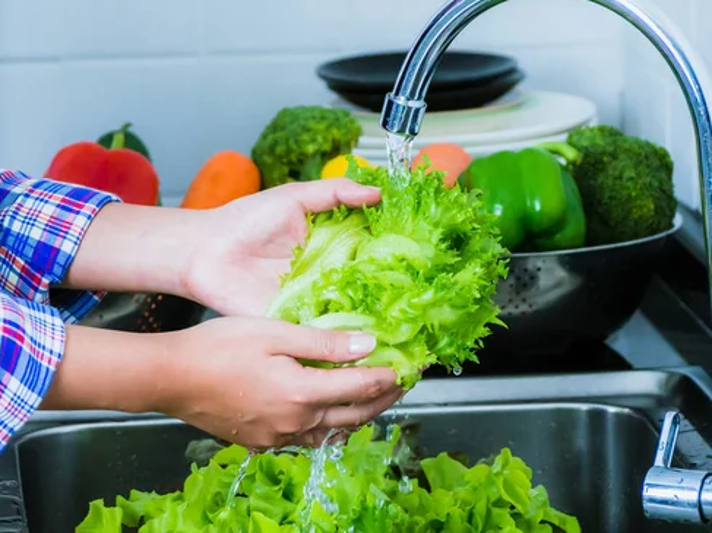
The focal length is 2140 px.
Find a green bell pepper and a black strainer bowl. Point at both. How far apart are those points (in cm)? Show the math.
Green bell pepper: at (531, 196), depth ≈ 188.2 cm
Black strainer bowl: at (572, 297), depth ≈ 186.6 cm
Offset in the image plane ≈ 9.5 cm
Depth offset = 188.2 - 186.6 = 1.6 cm
Straight-line distance = √(offset in the image plane² + depth offset²) = √(9.5² + 1.6²) = 9.6 cm
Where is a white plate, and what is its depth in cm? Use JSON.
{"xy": [494, 123], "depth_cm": 216.2}
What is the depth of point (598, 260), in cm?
186.4
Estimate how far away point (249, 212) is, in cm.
169.0
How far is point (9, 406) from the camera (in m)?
1.499
